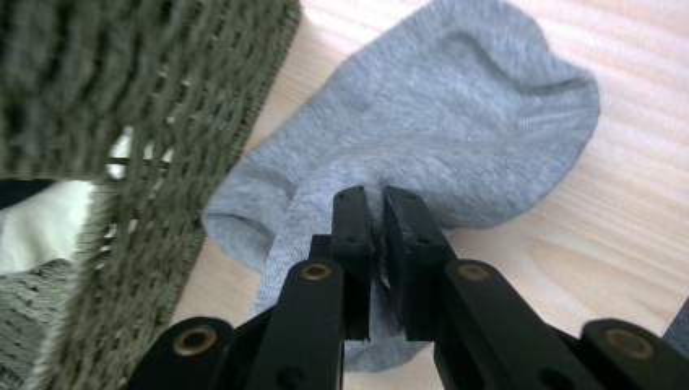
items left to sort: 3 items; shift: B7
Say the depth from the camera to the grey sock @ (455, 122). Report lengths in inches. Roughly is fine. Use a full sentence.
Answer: Looking through the camera, the grey sock @ (455, 122) is about 5in away.
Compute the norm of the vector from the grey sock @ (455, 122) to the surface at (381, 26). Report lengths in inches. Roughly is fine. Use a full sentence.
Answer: The actual distance between the grey sock @ (455, 122) and the surface at (381, 26) is close to 2in.
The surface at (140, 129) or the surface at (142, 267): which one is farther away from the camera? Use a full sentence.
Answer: Ranking the surface at (140, 129) and the surface at (142, 267) by depth, the farther comes out as the surface at (142, 267).
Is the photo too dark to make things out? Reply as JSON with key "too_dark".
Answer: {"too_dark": false}
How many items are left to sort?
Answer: There are 3 items left to sort.
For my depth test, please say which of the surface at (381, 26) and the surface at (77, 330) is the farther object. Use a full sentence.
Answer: Given the surface at (381, 26) and the surface at (77, 330), the farther one from the lens is the surface at (381, 26).
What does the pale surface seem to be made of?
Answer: Light wood or wood-look laminate
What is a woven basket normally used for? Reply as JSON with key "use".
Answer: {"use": "storing or carrying things"}
